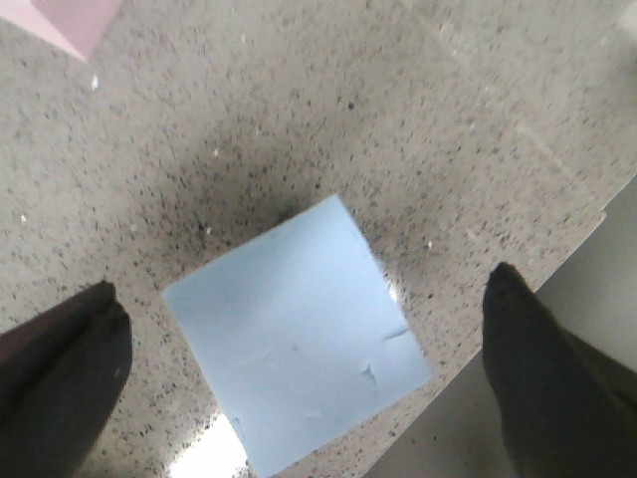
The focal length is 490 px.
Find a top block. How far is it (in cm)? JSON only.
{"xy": [300, 344], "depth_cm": 13.9}
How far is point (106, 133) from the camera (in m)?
0.257
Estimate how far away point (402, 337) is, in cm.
14.2
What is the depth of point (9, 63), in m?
0.256
